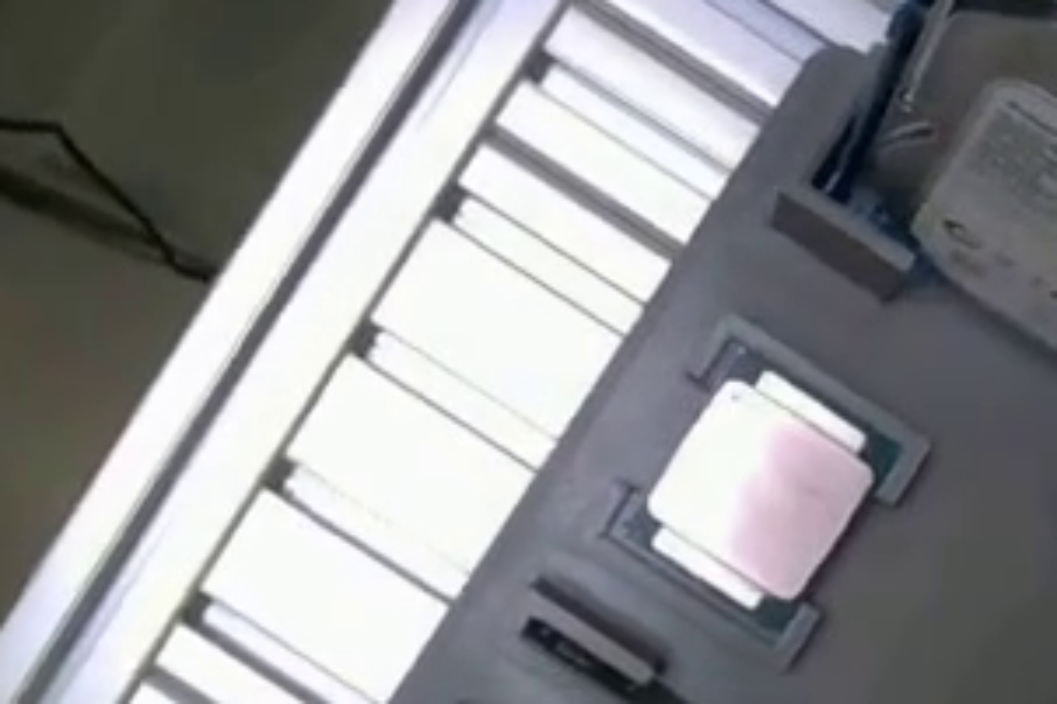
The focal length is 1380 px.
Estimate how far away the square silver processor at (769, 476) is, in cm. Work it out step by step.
True size ≈ 4.8 cm
Edge pixels: (704, 578), (816, 405)
Size in the image = sqrt((816 - 704)^2 + (578 - 405)^2) = 206 px
Depth = focal length * true size / size in the image = 1380 * 4.8 / 206 = 32.2 cm
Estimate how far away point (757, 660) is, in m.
0.332
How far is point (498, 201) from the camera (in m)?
0.342
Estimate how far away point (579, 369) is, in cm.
34.1
